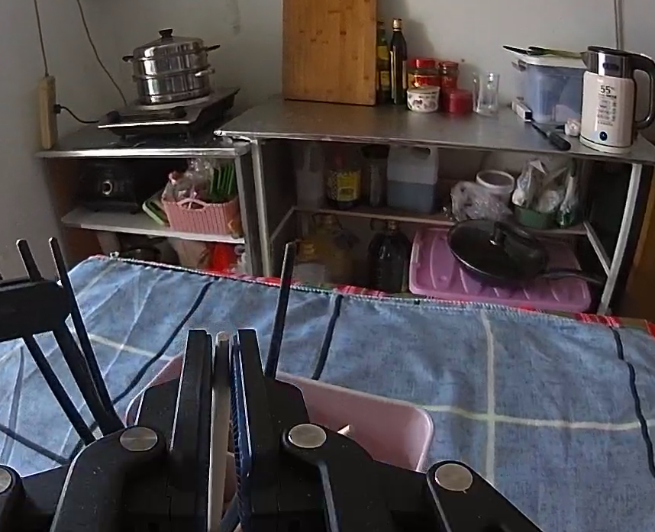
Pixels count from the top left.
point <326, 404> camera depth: 24 cm.
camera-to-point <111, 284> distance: 56 cm.
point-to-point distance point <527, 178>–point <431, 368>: 108 cm.
